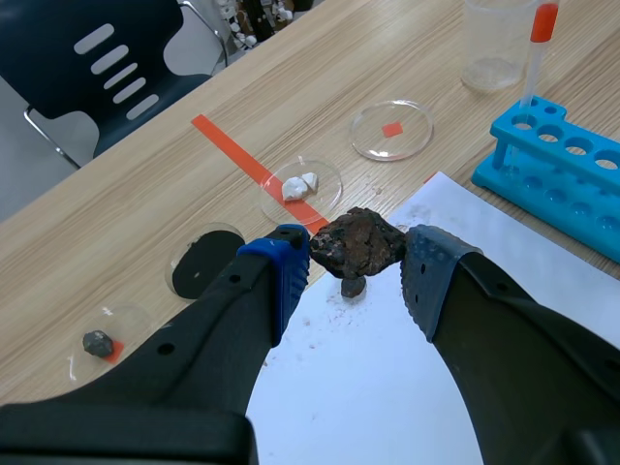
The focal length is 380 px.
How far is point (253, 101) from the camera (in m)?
0.519
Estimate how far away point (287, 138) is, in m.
0.465
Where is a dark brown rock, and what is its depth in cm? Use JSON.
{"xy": [352, 288], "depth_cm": 32.3}
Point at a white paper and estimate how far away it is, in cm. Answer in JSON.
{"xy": [354, 387], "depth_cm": 29.5}
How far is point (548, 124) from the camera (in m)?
0.295
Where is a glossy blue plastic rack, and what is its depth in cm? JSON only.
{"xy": [579, 194], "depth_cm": 32.3}
